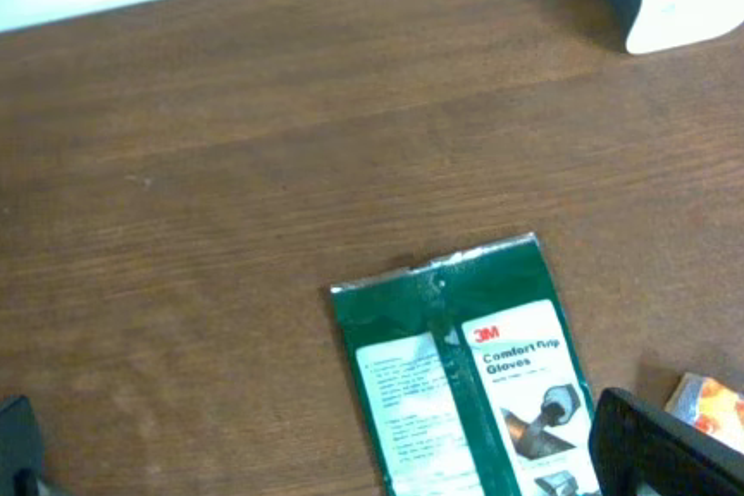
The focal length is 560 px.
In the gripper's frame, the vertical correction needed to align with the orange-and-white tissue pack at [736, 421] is 16.2 cm down.
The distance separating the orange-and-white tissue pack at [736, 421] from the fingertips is 32.8 cm.
